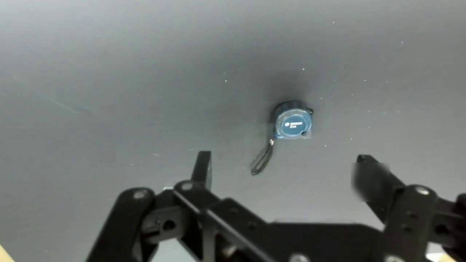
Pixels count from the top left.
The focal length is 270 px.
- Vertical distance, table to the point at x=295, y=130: 0.034 meters
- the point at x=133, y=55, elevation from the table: 0.000 meters
